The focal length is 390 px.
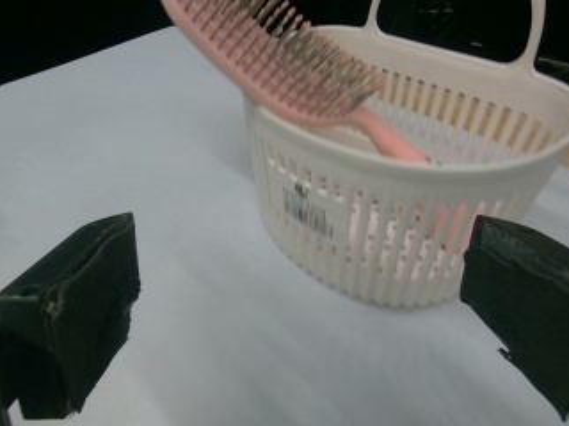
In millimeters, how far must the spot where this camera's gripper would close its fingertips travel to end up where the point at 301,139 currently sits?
57

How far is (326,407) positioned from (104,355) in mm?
133

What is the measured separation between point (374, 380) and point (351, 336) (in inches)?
0.96

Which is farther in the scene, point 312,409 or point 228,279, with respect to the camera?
point 228,279

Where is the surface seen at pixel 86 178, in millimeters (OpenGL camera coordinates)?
(-159, 28, -301)

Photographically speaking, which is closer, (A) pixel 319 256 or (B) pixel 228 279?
(A) pixel 319 256

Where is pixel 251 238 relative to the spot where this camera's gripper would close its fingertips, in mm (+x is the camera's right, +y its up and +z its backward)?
(-24, -10, -139)

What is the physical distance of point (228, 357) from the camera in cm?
19.4

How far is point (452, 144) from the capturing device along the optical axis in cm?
22.9

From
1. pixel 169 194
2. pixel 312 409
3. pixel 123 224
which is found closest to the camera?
pixel 123 224

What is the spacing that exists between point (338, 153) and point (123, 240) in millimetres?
93

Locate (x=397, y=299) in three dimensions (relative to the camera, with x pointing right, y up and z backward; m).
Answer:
(0.058, -0.045, -0.204)

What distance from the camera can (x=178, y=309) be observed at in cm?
21.4

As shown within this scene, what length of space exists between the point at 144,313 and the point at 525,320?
18.8 cm

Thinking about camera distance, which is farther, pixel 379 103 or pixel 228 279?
pixel 379 103

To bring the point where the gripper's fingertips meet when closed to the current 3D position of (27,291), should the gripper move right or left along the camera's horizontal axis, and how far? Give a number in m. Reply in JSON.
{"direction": "left", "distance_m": 0.041}

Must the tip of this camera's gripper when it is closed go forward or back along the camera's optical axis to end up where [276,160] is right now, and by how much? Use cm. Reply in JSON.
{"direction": "forward", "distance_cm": 6.9}

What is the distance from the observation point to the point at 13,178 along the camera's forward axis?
30.2 cm

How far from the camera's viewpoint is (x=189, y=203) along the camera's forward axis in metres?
0.277

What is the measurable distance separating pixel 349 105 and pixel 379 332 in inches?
4.63

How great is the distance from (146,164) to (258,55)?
0.579ft

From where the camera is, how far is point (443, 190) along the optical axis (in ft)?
0.479

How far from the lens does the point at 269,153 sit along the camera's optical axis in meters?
0.184

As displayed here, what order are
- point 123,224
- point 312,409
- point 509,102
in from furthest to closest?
point 509,102 → point 312,409 → point 123,224

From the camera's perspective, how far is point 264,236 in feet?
0.829

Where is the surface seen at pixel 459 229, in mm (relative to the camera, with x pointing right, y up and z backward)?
(73, -7, -167)

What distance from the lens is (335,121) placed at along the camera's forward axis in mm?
194
